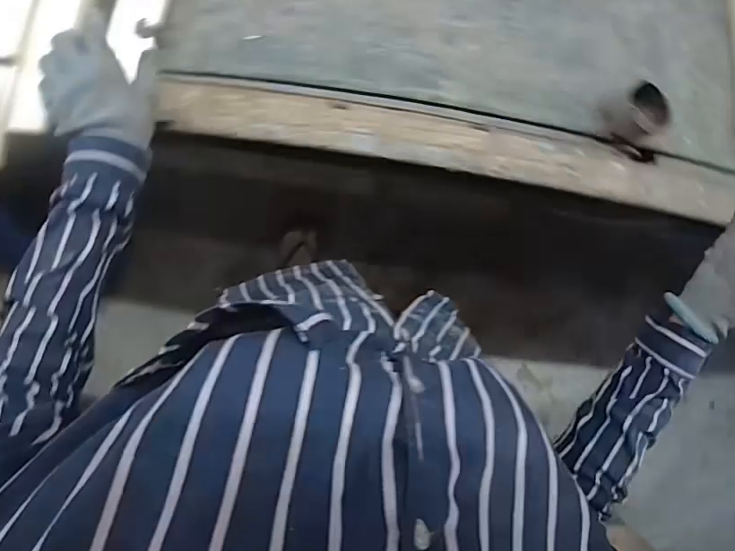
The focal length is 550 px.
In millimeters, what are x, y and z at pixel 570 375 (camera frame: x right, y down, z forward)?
(553, 272, 1399)

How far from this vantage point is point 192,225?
1.316 metres

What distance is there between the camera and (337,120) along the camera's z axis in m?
0.532

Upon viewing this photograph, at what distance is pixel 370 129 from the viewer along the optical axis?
0.534 m

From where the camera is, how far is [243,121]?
0.528 meters

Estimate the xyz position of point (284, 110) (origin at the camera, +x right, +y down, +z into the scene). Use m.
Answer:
(-0.080, -0.163, 0.526)

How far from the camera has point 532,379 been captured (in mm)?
1393

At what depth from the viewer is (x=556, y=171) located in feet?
1.829

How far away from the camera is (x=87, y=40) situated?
376 millimetres

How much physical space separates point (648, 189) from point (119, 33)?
1.963 ft

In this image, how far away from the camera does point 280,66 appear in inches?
20.48

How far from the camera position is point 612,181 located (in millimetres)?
564

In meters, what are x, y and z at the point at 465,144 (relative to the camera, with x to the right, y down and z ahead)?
(0.102, -0.131, 0.545)
